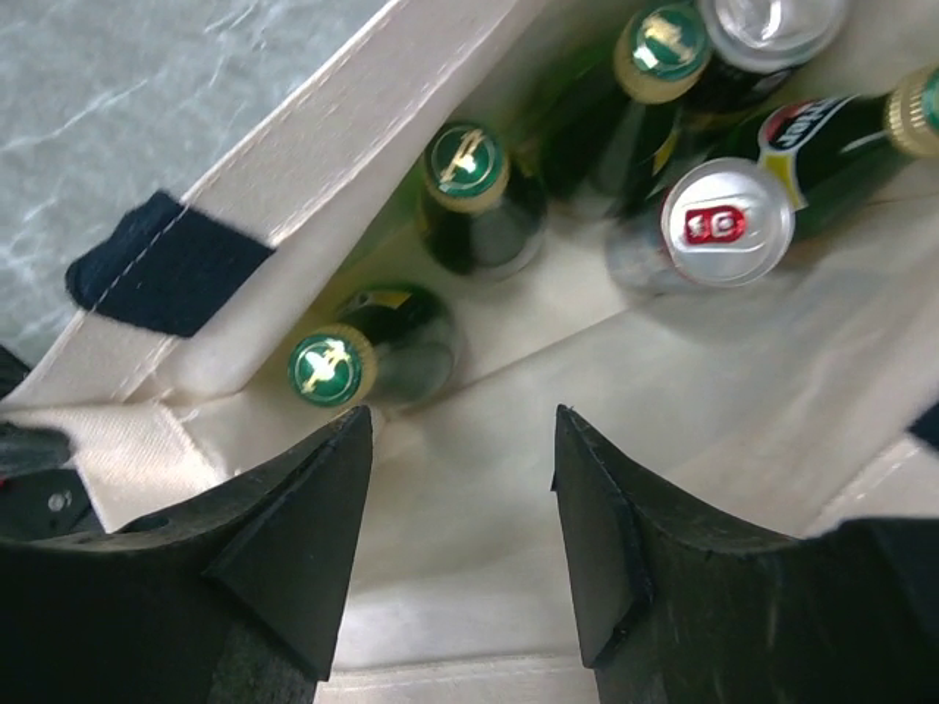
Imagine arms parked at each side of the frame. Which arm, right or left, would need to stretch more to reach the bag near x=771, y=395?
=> left
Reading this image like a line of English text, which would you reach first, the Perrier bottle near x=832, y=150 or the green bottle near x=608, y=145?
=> the green bottle
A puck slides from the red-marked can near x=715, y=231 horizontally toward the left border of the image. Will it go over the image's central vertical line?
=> yes
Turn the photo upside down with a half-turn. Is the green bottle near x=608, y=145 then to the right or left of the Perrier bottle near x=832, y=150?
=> right
